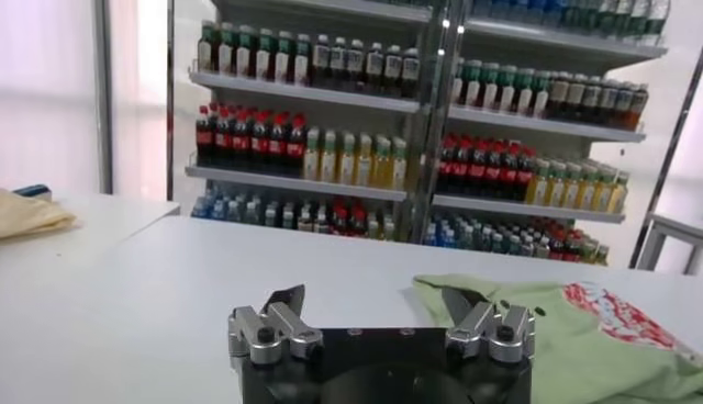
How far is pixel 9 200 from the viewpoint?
0.515 meters

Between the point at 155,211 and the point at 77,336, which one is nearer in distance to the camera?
the point at 77,336

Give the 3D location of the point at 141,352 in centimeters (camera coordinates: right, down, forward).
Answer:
(-19.4, 13.3, 33.1)

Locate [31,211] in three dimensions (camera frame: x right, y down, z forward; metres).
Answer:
(-0.470, 0.005, 0.526)

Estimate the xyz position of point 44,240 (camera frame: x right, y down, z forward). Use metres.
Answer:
(-0.438, 0.047, 0.511)

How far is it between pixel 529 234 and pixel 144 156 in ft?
7.012

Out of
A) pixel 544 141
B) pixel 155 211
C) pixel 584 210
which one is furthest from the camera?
pixel 544 141

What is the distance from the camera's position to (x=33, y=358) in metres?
0.309

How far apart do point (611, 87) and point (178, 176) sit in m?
1.958

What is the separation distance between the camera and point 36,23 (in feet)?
6.142

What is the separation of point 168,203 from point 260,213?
808 millimetres

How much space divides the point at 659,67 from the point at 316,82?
1.535 metres

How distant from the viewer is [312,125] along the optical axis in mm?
1741

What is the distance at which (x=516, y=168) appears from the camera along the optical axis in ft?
5.021

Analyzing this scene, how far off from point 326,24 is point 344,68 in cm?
34.5

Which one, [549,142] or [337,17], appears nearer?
[337,17]

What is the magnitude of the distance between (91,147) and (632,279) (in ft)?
8.148

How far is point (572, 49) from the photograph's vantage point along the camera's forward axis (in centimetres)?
149.8

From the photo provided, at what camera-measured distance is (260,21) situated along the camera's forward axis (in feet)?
5.367

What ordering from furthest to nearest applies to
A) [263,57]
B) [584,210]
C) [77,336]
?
[584,210]
[263,57]
[77,336]

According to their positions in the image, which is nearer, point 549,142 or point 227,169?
point 227,169

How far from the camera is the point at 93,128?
6.642 ft

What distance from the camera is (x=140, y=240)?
1.813 ft
